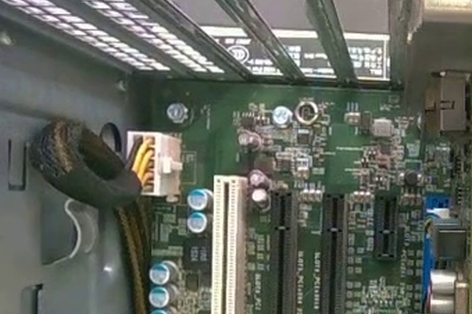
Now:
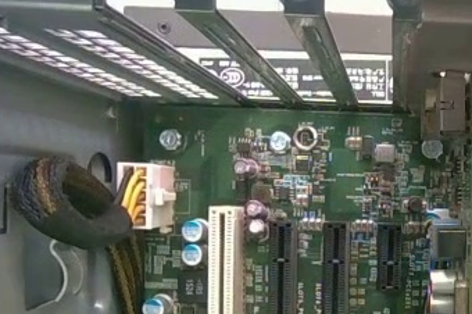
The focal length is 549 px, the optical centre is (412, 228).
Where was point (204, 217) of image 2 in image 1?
[209, 187]
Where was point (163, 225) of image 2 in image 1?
[170, 194]
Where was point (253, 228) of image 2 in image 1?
[256, 197]
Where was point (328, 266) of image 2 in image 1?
[327, 234]
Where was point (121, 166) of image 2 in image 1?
[131, 134]
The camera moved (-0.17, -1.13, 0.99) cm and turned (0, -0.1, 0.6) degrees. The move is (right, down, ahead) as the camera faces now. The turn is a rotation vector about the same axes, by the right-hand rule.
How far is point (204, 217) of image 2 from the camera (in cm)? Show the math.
Same point in image 1: (209, 187)
Lens distortion: small
With the camera's turn undone = (209, 187) rotated by (0, 0.1, -0.6) degrees = (210, 189)
Parallax in y = 189 - 217 = -28 px
Pixels from centre = 189 - 228 = -39 px
Depth = (focal length * move down - pixels from centre * move ahead) / parallax = (549 * (-1.13) - (-39) * 0.99) / (-28) = (-620.37 - (-38.61)) / (-28) = -581.76 / (-28) = 20.8 cm
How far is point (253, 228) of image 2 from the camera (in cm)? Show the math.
Same point in image 1: (256, 197)
Lens distortion: small
With the camera's turn undone = (256, 197) rotated by (0, 0.1, -0.6) degrees = (257, 199)
Parallax in y = 199 - 228 = -29 px
Pixels from centre = 199 - 228 = -29 px
Depth = (focal length * move down - pixels from centre * move ahead) / parallax = (549 * (-1.13) - (-29) * 0.99) / (-29) = (-620.37 - (-28.71)) / (-29) = -591.66 / (-29) = 20.4 cm
